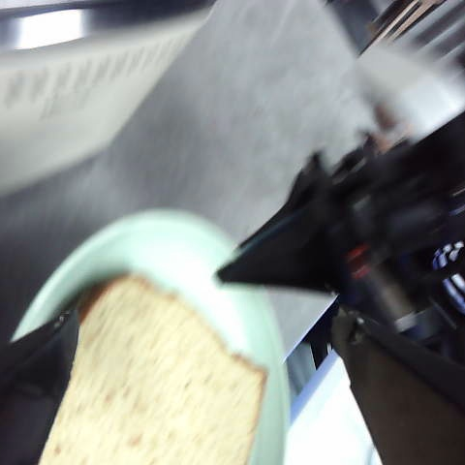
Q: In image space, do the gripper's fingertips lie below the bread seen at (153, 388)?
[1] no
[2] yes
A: 1
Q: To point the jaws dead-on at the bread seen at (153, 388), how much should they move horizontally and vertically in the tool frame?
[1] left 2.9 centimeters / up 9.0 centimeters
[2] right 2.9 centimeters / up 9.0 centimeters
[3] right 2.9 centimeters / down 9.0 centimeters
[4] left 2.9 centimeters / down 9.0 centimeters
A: 4
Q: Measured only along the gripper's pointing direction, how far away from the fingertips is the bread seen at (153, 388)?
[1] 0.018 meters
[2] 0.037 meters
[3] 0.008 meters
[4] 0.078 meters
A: 4
